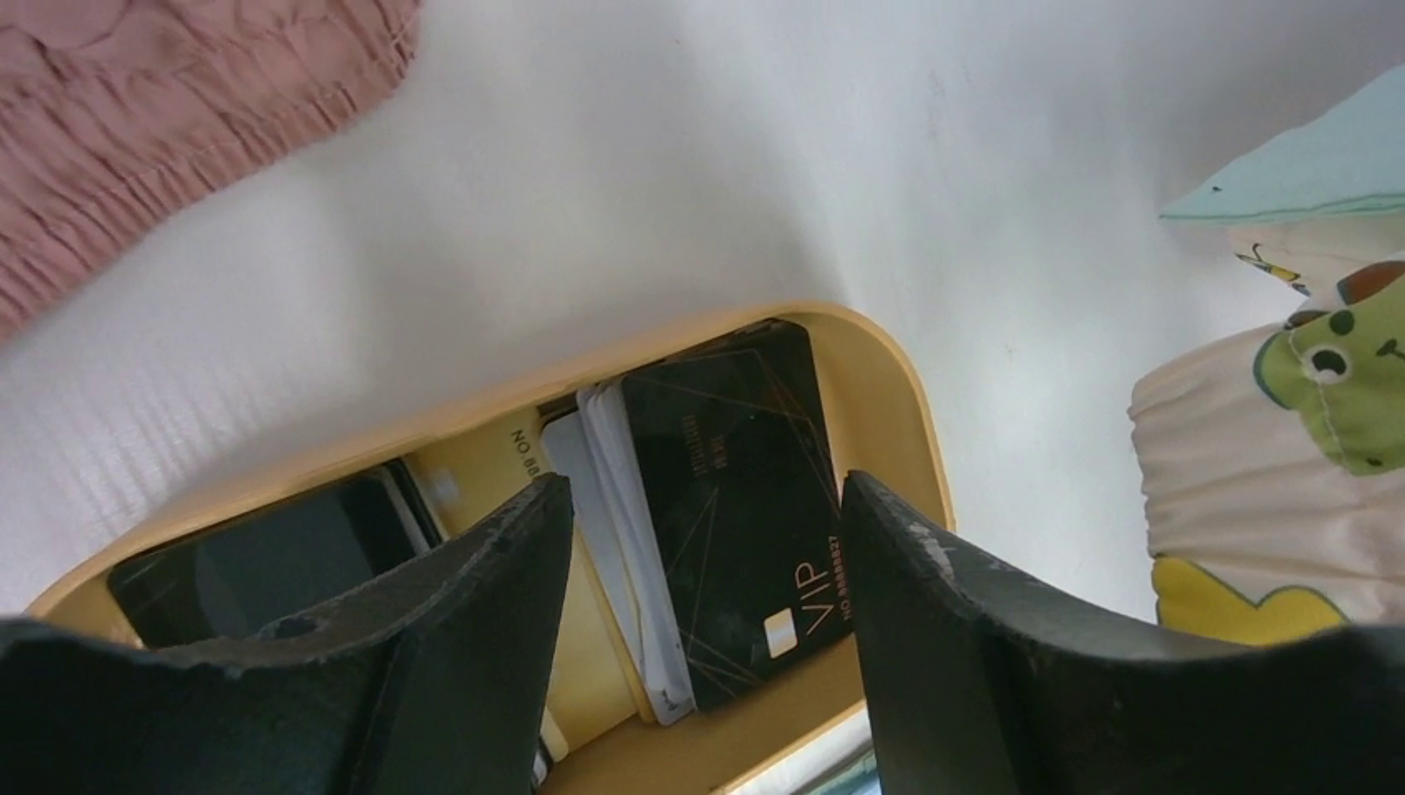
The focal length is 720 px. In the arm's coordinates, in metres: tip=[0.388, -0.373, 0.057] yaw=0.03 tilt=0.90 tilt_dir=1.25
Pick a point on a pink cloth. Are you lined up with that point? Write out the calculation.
Pink cloth: pixel (163, 91)
Spot straight below the gripper: (673, 476)
Error right in the image ≈ -0.094 m
Error up in the image ≈ 0.073 m
Image right, in the arm's axes = (cos(yaw), sin(yaw)) = (cos(0.03), sin(0.03)) = (1.000, 0.030)
Image up, in the arm's axes = (-sin(yaw), cos(yaw)) = (-0.030, 1.000)
Move = error right × image right + error up × image up = -0.094 × (1.000, 0.030) + 0.073 × (-0.030, 1.000) = (-0.096, 0.070) m
New position = tip + move = (0.388, -0.373) + (-0.096, 0.070) = (0.292, -0.303) m
Length of the move = √((-0.096)² + 0.070²) = 0.119 m
Lined up (within 0.02 m)? 0.119 ≥ 0.02, so no
